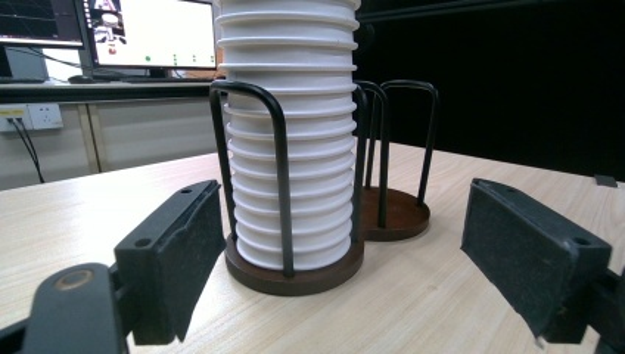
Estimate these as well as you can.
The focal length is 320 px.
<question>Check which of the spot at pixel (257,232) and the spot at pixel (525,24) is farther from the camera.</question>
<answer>the spot at pixel (525,24)</answer>
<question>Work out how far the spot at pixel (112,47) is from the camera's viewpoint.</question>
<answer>149.6 cm</answer>
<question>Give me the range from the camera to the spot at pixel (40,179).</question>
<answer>116.6 cm</answer>
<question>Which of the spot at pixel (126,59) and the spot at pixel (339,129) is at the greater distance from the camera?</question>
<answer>the spot at pixel (126,59)</answer>
